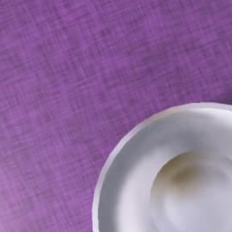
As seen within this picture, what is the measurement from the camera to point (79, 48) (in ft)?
0.774

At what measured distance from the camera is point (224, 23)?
0.220 meters

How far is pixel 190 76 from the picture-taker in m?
0.223

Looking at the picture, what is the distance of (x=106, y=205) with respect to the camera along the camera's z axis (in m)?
0.200

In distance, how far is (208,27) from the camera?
0.729ft
